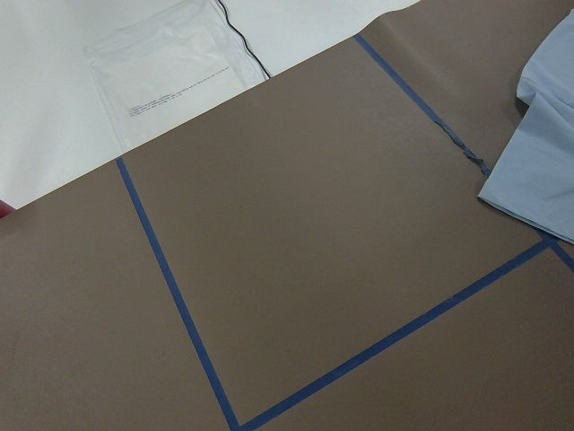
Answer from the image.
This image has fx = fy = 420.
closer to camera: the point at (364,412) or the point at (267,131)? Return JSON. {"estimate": "point at (364,412)"}
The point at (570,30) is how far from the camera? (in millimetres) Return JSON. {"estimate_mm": 589}
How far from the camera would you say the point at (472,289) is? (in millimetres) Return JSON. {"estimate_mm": 459}
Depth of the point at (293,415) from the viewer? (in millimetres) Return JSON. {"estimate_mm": 429}
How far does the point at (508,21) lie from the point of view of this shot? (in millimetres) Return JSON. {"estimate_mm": 613}
